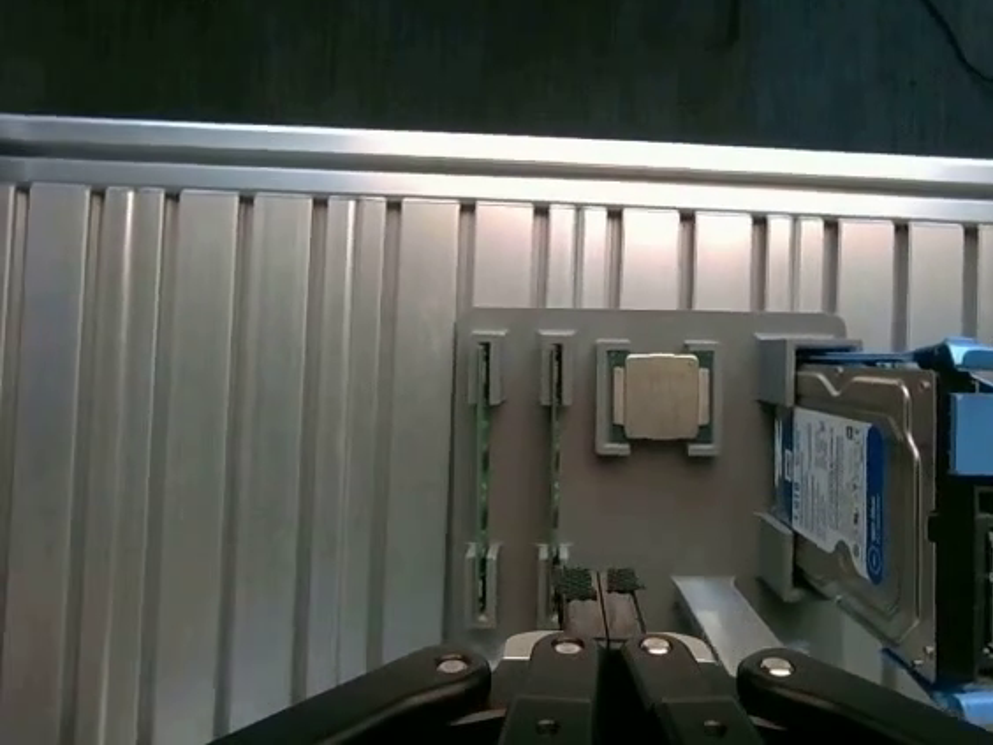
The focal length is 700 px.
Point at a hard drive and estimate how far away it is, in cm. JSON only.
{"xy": [854, 441], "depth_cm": 27.3}
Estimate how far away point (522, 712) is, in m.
0.086
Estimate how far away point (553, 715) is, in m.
0.085
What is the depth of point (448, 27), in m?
1.227
